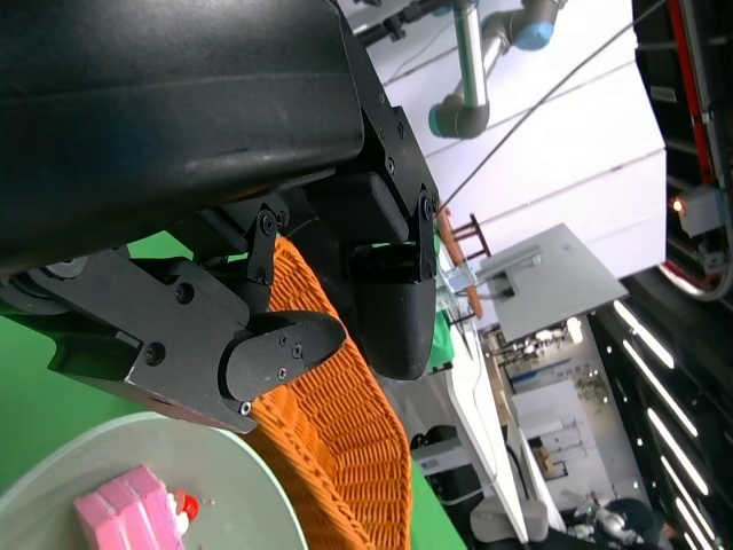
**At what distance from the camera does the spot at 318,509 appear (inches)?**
12.4

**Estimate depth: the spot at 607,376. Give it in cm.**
464.6

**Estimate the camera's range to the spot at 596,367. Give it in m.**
4.596

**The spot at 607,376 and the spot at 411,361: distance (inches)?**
205.8

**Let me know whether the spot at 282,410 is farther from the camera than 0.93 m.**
no

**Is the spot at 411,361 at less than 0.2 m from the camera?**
yes

